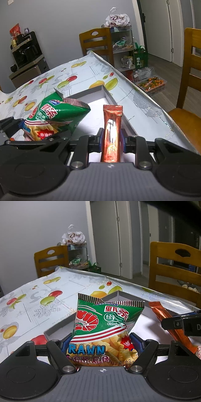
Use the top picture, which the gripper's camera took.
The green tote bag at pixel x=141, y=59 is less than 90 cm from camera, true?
no
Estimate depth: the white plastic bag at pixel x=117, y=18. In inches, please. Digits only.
40.7
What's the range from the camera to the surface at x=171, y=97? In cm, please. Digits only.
124.4
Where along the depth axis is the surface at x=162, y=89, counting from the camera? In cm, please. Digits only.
137.5
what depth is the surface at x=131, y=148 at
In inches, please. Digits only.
3.6
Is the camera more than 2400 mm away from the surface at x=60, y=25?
no
